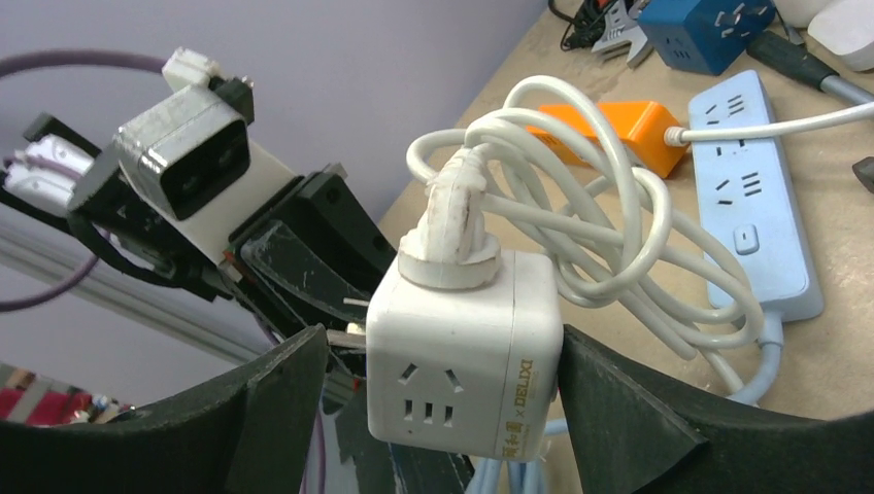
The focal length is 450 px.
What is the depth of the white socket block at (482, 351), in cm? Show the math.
True size ~ 5.3 cm
Edges: (367, 337), (557, 361)
Size in the image = sqrt((557 - 367)**2 + (361 - 337)**2) = 192 px
Depth = focal length * true size / size in the image = 450 * 5.3 / 192 = 12.4 cm
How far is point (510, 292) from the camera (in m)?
0.134
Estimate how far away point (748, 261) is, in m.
0.223
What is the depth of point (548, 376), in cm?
12.4
